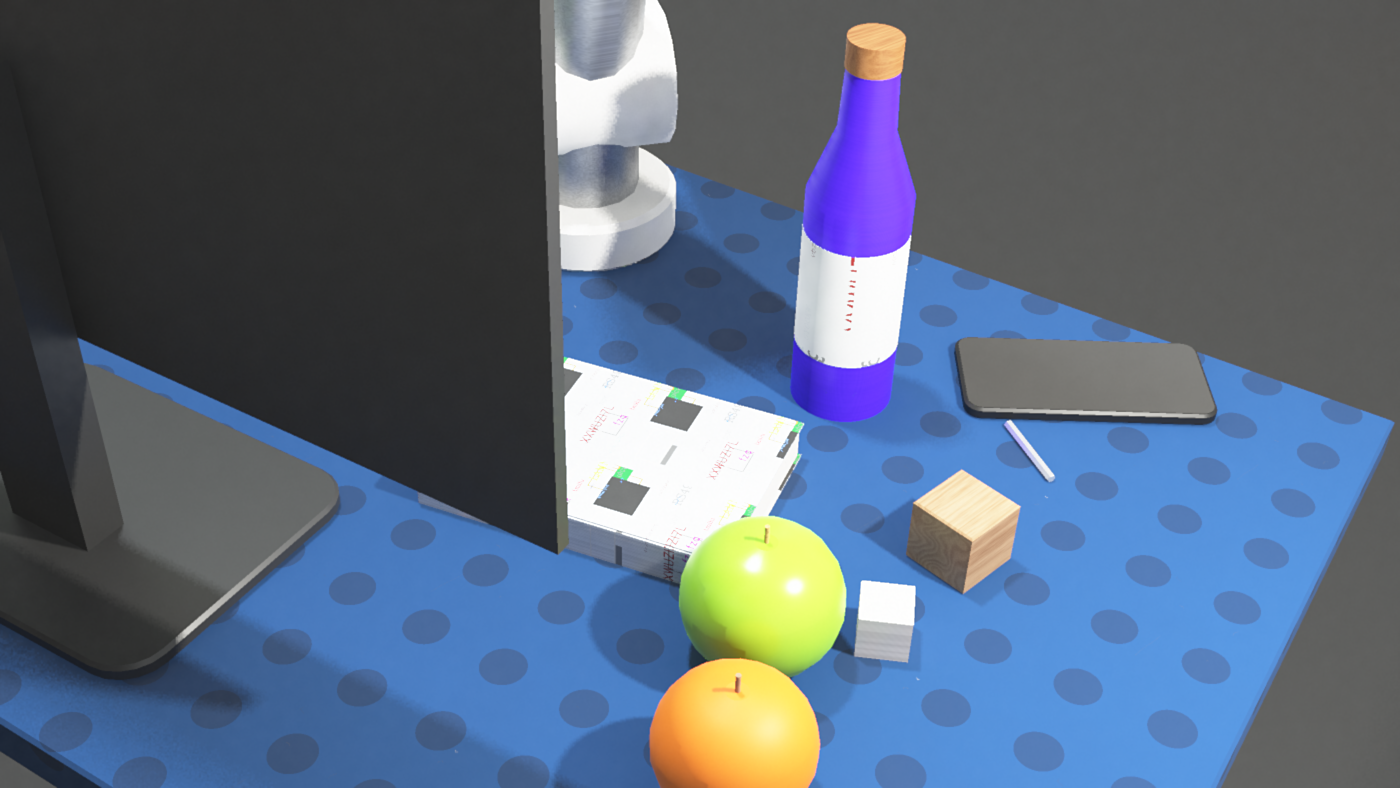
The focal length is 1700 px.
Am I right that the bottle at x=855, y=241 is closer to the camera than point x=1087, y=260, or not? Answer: yes
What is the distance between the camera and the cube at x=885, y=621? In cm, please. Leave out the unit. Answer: 83.2
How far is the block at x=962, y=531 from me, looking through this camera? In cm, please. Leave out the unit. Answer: 86.5
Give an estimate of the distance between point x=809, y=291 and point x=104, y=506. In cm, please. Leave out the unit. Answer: 39.2
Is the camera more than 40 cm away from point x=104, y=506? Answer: yes
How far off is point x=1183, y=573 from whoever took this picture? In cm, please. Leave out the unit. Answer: 90.2
